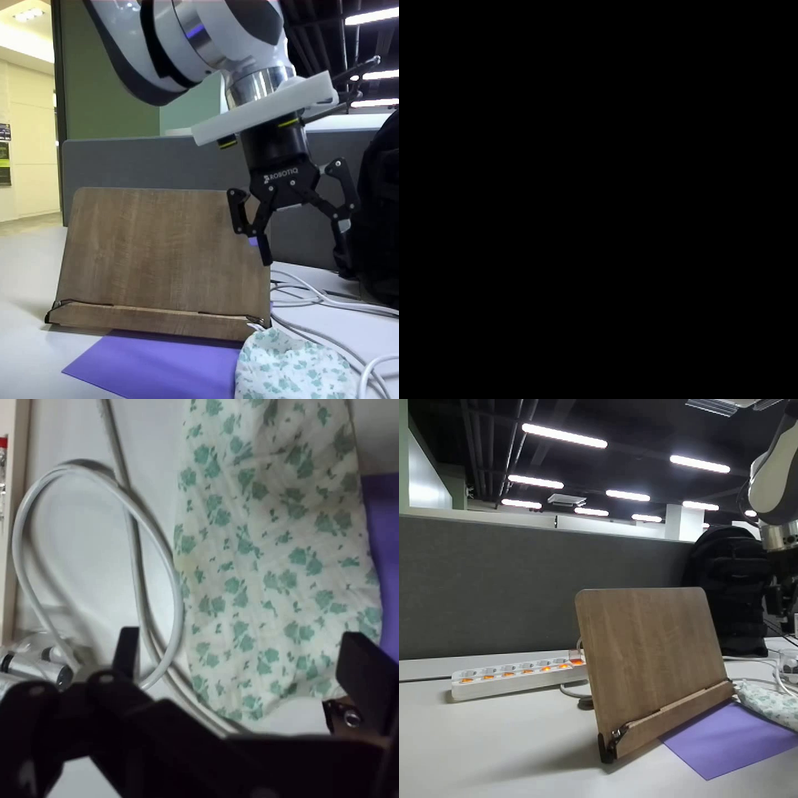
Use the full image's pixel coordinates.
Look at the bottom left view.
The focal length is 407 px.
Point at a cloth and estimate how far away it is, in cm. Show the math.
Location: (275, 548)
Edge pixels: (175, 566), (369, 543)
Apparent size = √((369 − 175)² + (566 − 543)²) = 195 px
Real size ≈ 15.3 cm
Depth = focal length × real size / apparent size = 407 × 15.3 / 195 = 31.9 cm
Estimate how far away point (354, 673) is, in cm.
14.9
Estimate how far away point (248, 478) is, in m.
0.32
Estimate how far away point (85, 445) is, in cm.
35.5
